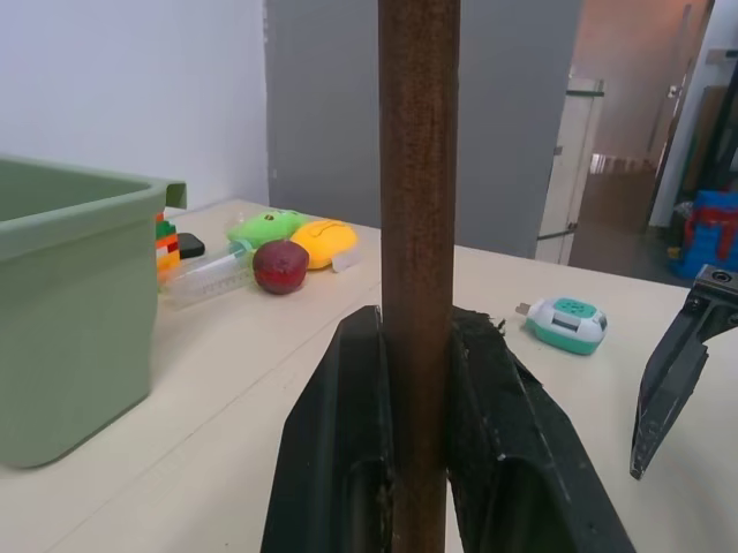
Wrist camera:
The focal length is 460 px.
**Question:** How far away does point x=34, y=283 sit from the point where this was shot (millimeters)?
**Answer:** Approximately 206 millimeters.

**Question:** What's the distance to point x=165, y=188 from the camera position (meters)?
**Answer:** Around 0.26 meters.

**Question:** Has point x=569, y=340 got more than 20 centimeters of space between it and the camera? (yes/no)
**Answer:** Yes.

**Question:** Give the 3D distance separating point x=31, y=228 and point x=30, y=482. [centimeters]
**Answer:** About 15 centimeters, straight-line.

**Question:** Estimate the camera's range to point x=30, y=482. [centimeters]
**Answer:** I'd say 25 centimeters.

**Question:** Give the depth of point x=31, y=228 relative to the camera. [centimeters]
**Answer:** 19 centimeters.

